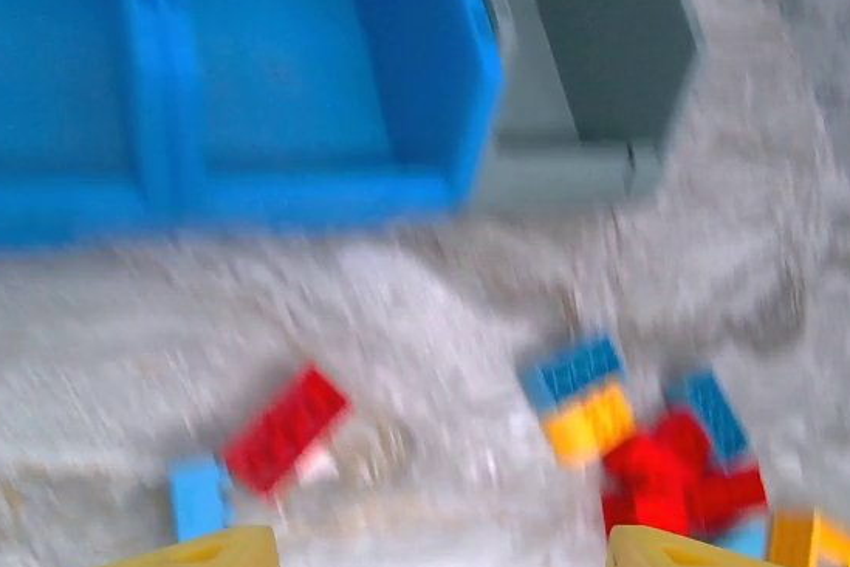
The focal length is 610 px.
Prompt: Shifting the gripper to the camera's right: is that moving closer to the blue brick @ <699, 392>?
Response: yes

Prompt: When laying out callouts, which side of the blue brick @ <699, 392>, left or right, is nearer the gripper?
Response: left

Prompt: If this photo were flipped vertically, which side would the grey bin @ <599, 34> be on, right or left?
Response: right

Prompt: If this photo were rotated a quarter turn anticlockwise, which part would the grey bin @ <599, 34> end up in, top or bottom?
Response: top

